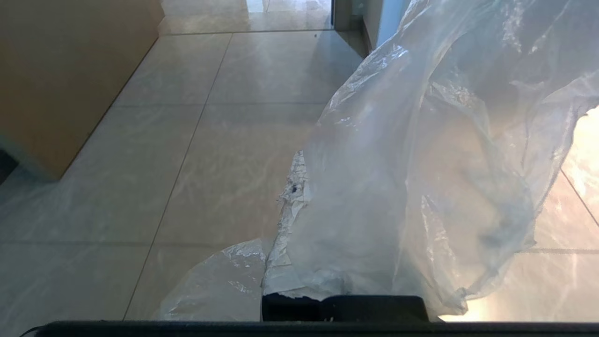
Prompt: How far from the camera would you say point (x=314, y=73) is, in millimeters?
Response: Roughly 1347 millimeters

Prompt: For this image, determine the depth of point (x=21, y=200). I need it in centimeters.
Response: Roughly 96 centimeters

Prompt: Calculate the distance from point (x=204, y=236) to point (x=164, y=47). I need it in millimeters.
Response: Roughly 1170 millimeters

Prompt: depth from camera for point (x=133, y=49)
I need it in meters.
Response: Roughly 1.40 meters

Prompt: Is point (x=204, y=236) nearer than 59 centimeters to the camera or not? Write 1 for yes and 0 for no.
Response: 0

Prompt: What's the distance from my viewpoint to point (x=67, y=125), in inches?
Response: Roughly 41 inches

